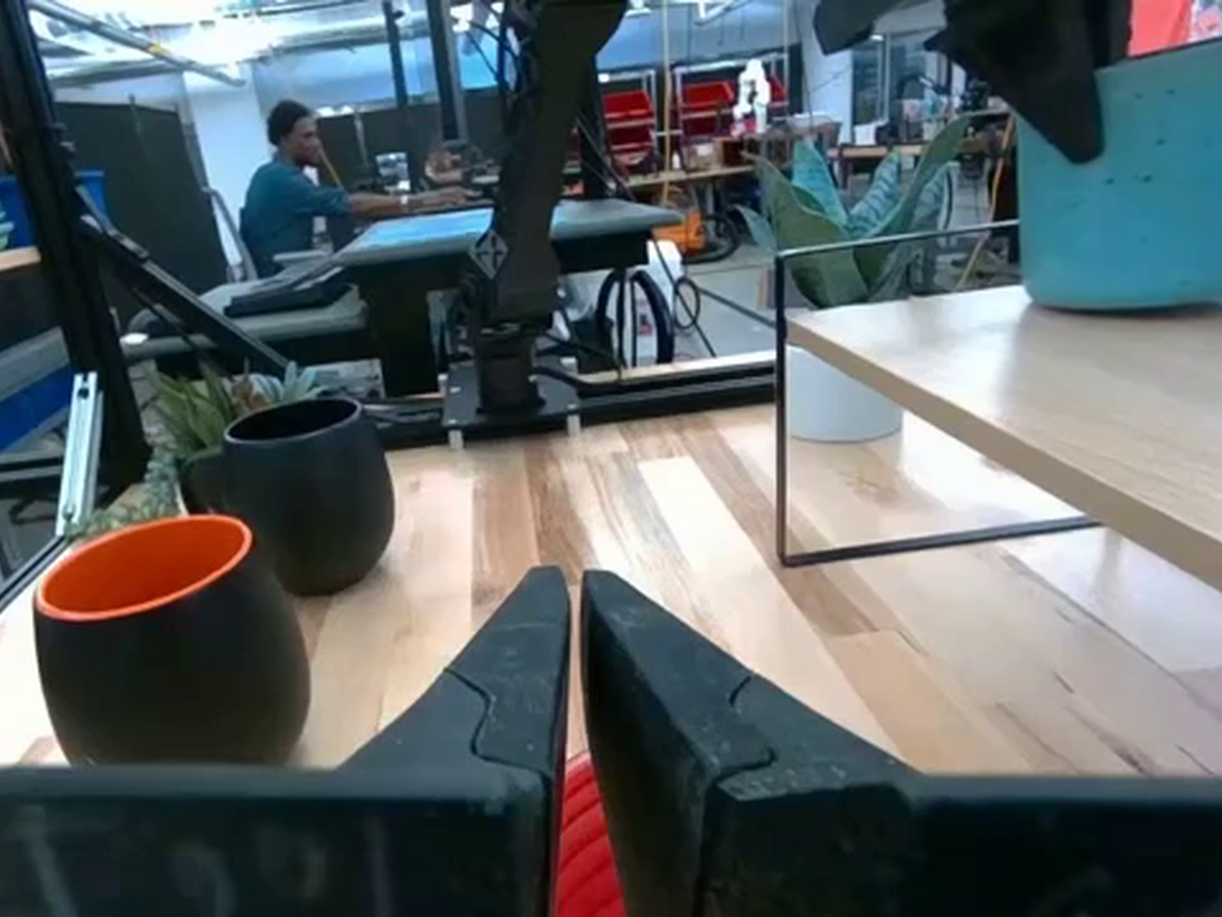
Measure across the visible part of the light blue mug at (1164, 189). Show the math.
Actual span ≈ 9.9 cm
Endpoints: (1156, 55), (1171, 305)
Span in pixels = √((1171 - 1156)² + (305 - 55)²) = 250 px
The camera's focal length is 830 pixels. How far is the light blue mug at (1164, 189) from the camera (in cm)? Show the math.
Distance = focal length × actual span / span in pixels = 830 × 9.9 / 250 = 32.9 cm
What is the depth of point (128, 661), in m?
0.298
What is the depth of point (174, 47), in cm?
432.2
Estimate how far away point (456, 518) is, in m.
0.606
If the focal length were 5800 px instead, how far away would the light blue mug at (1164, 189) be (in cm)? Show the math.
Distance = focal length × actual span / span in pixels = 5800 × 9.9 / 250 = 229.7 cm
